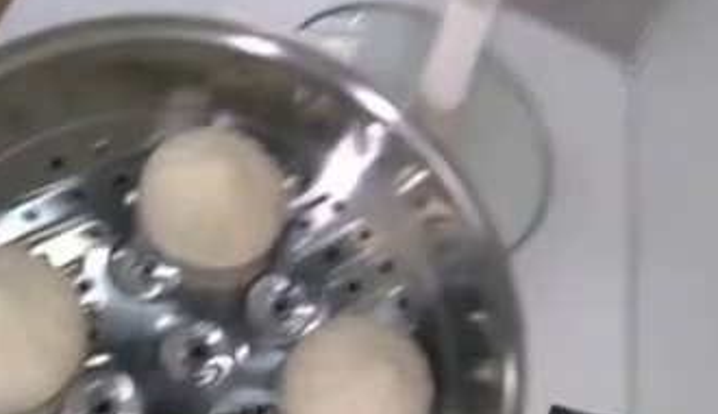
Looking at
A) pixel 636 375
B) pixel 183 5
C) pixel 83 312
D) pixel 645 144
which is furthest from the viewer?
pixel 645 144

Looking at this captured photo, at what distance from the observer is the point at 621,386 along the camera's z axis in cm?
59.4

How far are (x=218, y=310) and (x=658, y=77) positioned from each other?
0.575 m

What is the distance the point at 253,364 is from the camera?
0.363 metres

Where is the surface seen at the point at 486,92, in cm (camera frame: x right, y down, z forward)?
(12.5, -11.1, 71.0)

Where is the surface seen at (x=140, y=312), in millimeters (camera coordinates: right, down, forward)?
(-107, 52, 356)

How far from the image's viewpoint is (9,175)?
0.366 metres

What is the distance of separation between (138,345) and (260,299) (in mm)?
65

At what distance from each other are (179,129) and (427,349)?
0.600 ft

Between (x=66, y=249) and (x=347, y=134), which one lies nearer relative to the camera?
(x=66, y=249)

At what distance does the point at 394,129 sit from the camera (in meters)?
0.380

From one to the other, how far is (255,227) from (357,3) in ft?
1.375

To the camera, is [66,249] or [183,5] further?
[183,5]

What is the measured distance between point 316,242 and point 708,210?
376mm

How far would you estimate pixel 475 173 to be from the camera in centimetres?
65.9

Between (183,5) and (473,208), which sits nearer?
(473,208)

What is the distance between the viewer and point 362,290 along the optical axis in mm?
398

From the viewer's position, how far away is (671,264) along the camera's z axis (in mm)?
621

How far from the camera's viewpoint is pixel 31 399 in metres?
0.304

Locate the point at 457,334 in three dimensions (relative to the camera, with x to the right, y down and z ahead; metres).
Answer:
(0.051, 0.065, 0.366)

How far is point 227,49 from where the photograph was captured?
0.368 metres

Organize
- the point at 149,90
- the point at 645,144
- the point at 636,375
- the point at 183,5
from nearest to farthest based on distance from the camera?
1. the point at 149,90
2. the point at 636,375
3. the point at 183,5
4. the point at 645,144

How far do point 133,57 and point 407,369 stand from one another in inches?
7.95
